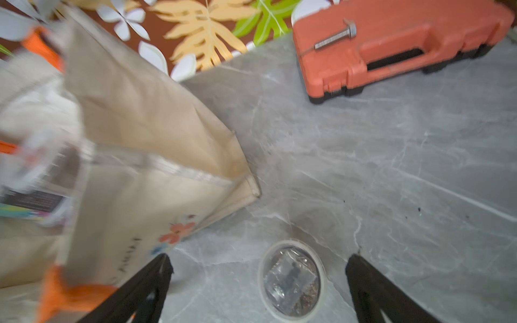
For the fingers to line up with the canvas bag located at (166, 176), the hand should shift 7.5 cm to the left.
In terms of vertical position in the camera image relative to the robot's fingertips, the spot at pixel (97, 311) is further down.
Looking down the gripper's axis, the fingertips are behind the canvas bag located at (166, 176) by 6.3 cm.
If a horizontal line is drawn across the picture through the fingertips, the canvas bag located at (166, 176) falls above it.
